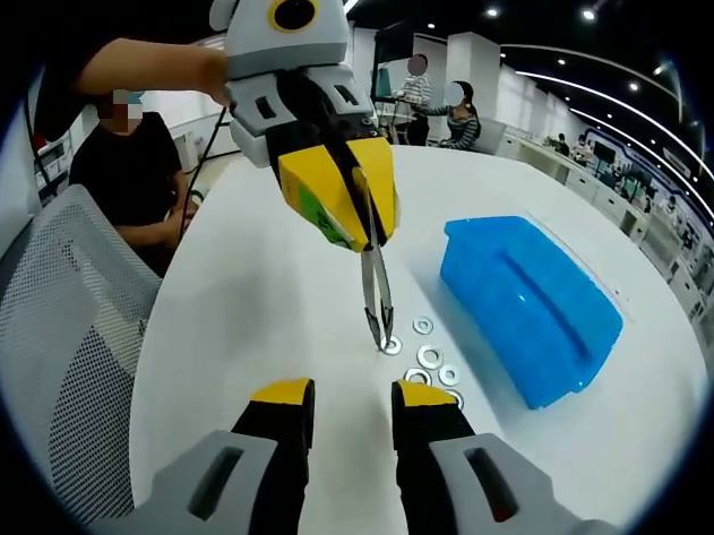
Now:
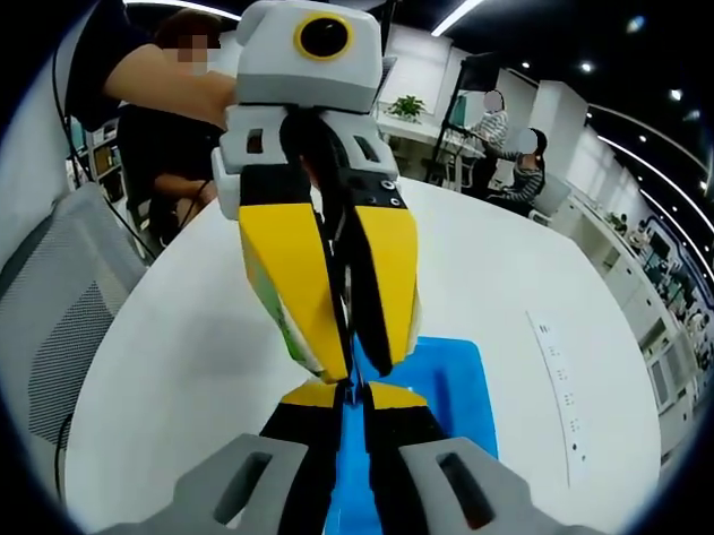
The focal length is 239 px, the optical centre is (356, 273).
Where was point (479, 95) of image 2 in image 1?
[401, 63]
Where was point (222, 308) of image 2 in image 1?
[288, 270]
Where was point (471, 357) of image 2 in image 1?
[526, 228]
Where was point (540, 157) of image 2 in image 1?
[470, 105]
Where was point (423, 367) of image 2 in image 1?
[495, 252]
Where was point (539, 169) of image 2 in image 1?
[472, 114]
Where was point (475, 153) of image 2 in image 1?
[406, 118]
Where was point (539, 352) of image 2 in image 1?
[552, 235]
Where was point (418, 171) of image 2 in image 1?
hidden
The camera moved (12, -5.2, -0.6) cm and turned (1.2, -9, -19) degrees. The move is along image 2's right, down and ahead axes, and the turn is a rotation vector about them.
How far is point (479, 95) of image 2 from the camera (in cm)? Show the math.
Match in image 1: (401, 63)
Lens distortion: too large to triangulate
Depth ≈ 119.4 cm
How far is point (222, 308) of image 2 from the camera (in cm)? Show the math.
Match in image 1: (288, 270)
Lens distortion: too large to triangulate
Depth ≈ 22.9 cm
